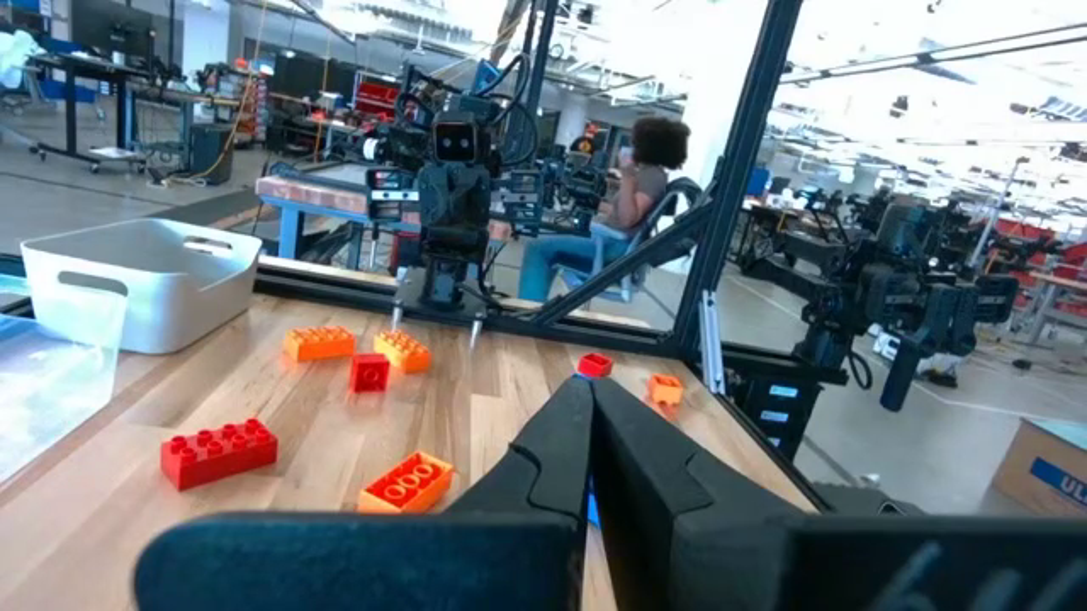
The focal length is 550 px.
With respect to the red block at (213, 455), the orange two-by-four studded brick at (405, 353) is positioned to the right in the frame.
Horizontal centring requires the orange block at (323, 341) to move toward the right.
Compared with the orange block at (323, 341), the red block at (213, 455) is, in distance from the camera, closer.
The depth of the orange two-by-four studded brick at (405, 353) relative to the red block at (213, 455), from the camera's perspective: farther.
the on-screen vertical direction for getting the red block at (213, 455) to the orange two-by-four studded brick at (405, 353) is up
